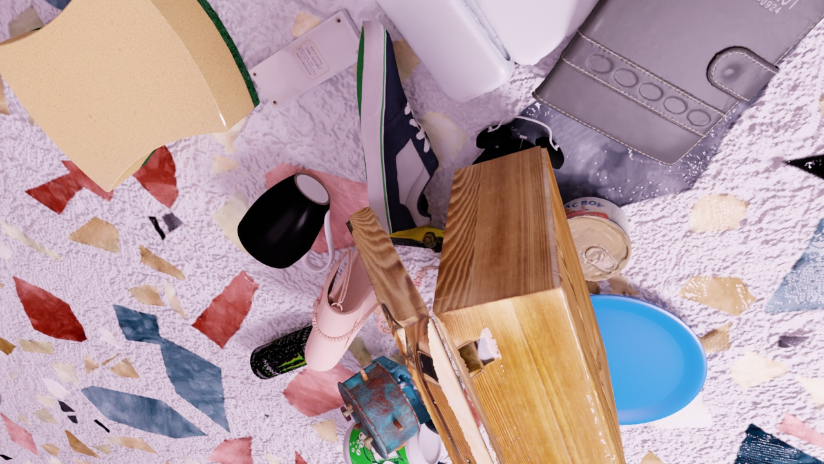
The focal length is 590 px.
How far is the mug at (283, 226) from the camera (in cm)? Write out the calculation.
Edges: (317, 179), (256, 259)
Real size: about 12.1 cm
Size in pixels = sqrt((317 - 256)^2 + (259 - 179)^2) = 101 px
Distance from the camera = focal length * real size / size in pixels = 590 * 12.1 / 101 = 70.7 cm
